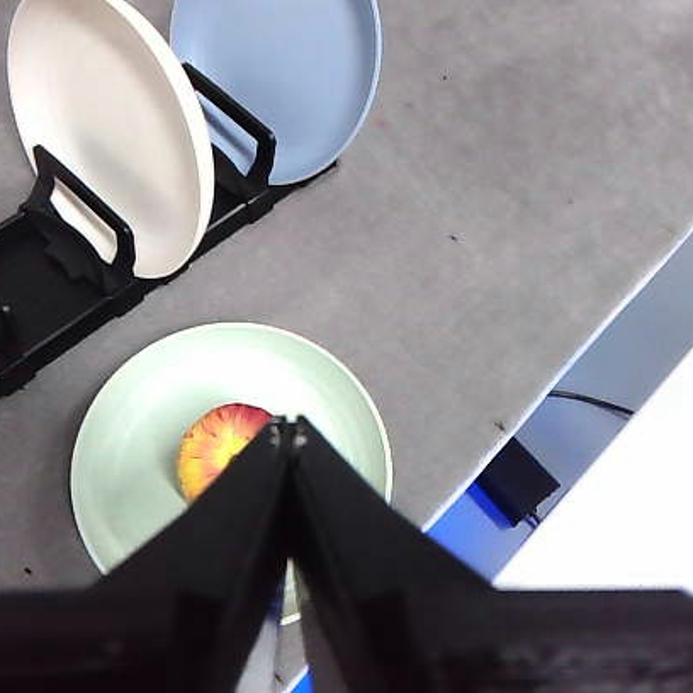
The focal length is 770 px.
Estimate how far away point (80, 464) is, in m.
0.480
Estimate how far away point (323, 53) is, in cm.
60.0
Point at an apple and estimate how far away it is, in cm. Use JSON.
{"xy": [213, 442], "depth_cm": 44.5}
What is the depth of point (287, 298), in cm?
57.6
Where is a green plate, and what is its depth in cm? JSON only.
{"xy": [201, 369], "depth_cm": 52.9}
